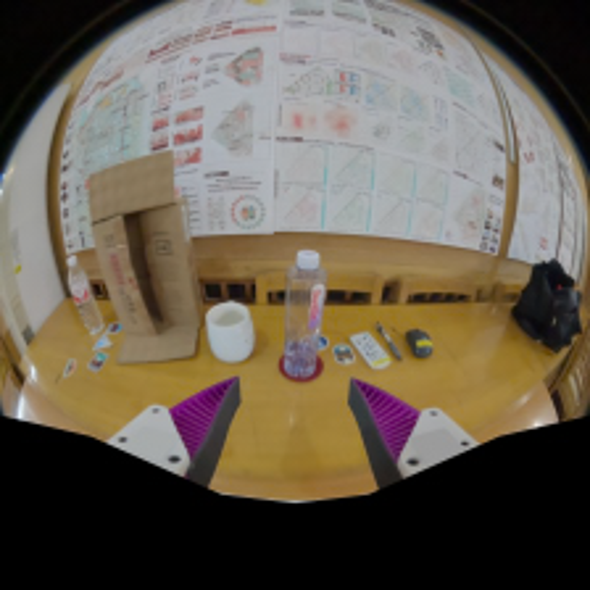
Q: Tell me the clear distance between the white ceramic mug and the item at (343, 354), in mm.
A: 165 mm
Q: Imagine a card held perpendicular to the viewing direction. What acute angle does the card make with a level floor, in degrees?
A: 59 deg
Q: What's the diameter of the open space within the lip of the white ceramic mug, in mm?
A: 77 mm
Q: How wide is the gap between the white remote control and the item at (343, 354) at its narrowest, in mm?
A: 13 mm
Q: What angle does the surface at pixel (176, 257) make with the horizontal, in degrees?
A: 90 deg
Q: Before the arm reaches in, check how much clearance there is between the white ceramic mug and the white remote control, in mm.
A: 214 mm
